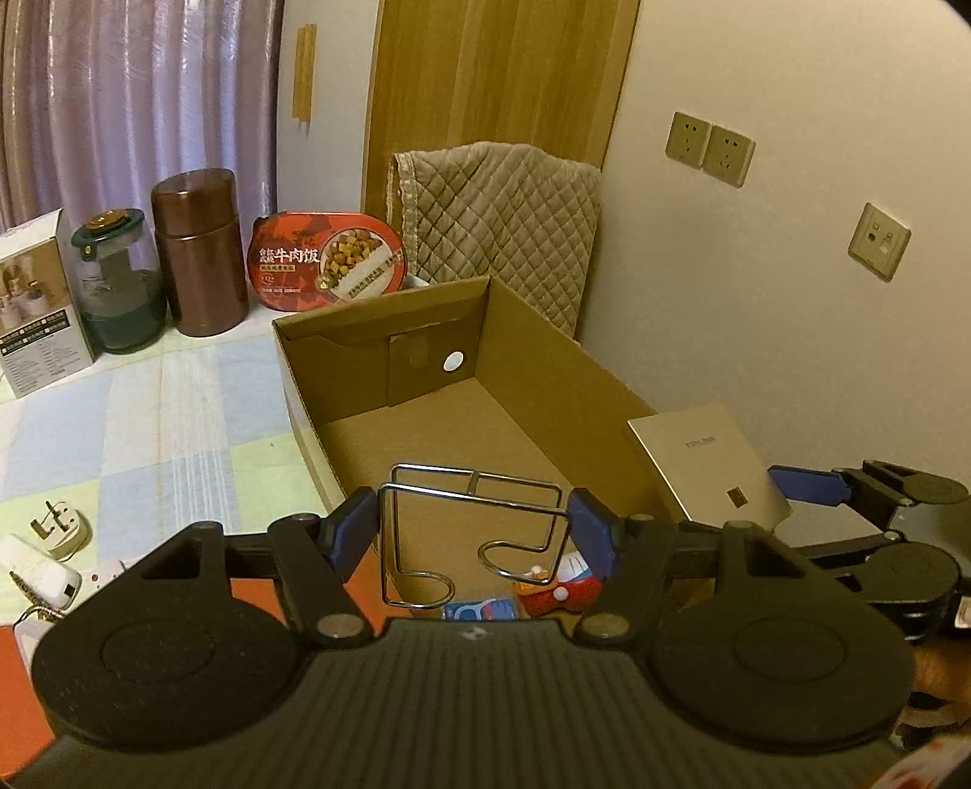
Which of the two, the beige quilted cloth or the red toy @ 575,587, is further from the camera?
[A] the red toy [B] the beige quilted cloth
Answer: B
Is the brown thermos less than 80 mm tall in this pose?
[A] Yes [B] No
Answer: B
